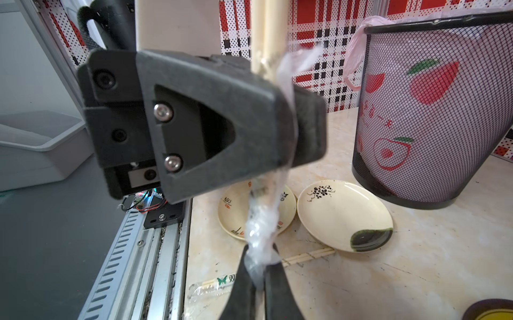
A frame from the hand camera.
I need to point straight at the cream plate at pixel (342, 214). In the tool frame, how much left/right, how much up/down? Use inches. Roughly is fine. 6in right; 6in down
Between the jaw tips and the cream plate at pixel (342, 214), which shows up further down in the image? the jaw tips
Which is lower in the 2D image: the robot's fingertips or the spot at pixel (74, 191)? the robot's fingertips
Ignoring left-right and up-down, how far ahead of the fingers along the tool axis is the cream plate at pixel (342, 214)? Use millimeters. about 189mm
